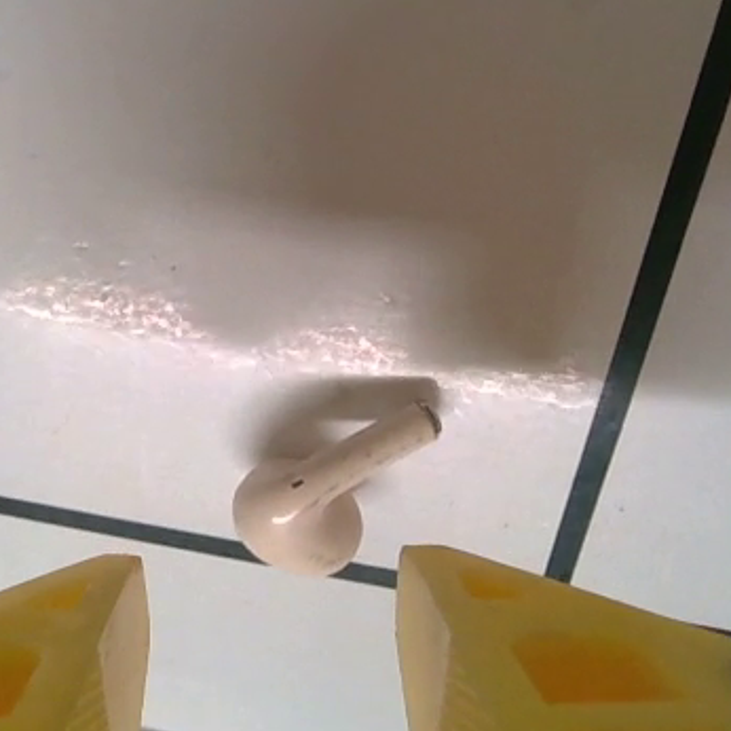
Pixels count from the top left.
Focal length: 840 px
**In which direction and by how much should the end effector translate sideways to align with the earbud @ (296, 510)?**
right: 0.4 cm

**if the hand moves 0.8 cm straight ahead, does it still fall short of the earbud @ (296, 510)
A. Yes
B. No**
A

